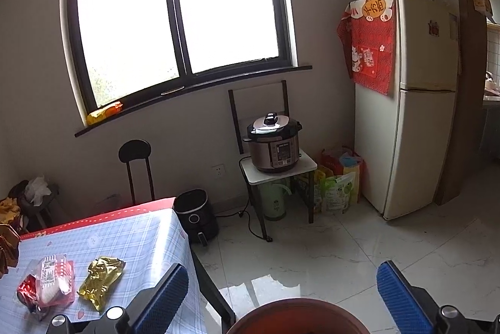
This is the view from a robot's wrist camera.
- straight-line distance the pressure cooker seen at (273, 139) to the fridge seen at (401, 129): 661 millimeters.
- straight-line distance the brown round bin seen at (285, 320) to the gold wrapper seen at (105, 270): 402 millimeters.
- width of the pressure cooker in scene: 284 millimeters.
